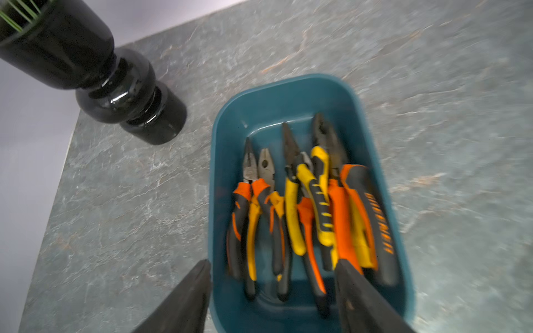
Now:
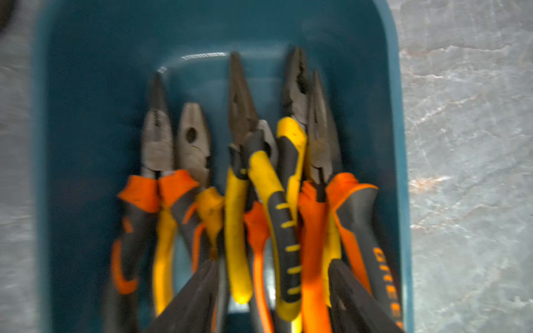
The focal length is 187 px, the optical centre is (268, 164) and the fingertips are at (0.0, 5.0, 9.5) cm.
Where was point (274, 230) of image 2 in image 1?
[313, 195]
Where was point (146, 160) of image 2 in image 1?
[245, 175]
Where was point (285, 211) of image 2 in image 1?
[317, 187]
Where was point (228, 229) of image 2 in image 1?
[287, 211]
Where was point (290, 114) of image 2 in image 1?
[317, 144]
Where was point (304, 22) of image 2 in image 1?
[320, 101]
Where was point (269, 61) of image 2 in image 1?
[303, 123]
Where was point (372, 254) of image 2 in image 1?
[366, 197]
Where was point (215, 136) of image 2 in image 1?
[276, 166]
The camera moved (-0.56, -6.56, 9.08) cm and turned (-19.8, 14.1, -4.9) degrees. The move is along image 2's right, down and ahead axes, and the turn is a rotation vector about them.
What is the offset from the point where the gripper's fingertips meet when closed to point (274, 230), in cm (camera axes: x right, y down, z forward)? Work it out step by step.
Match in image 1: (313, 195)
Lens distortion: small
Corrected for the turn = (313, 195) rotated by (19.8, -14.1, 4.9) degrees = (266, 131)
Disparity in y = 131 − 230 = -99 px
Pixels from centre = 131 − 164 = -33 px
Depth = (focal length × move down − pixels from centre × move ahead) / disparity = (187 × (-6.56) − (-33) × 9.08) / (-99) = (-1226.72 − (-299.64)) / (-99) = -927.08 / (-99) = 9.4 cm
Right of the camera ≈ 0.3 cm
Down from the camera ≈ 3.1 cm
Offset = (right, down, depth) − fingertips = (0.3, 3.1, 9.4) − (0.0, 5.0, 9.5) = (0.3, -1.9, -0.1) cm
Would the fingertips close on that exact spot? maybe
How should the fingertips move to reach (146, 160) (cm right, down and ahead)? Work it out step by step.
Match in image 1: (245, 175)
Lens distortion: small
Corrected for the turn = (245, 175) rotated by (19.8, -14.1, 4.9) degrees = (195, 103)
Disparity in y = 103 − 160 = -57 px
Pixels from centre = 103 − 164 = -61 px
Depth = (focal length × move down − pixels from centre × move ahead) / disparity = (187 × (-6.56) − (-61) × 9.08) / (-57) = (-1226.72 − (-553.88)) / (-57) = -672.84 / (-57) = 11.8 cm
Right of the camera = (x − centre x) × depth / focal length = (146 − 268) × 11.8 / 187 = -7.7 cm
Down from the camera = (y − centre y) × depth / focal length = (160 − 164) × 11.8 / 187 = -0.3 cm
Offset = (right, down, depth) − fingertips = (-7.7, -0.3, 11.8) − (0.0, 5.0, 9.5) = (-7.7, -5.3, 2.3) cm
Would the fingertips close on that exact spot? no
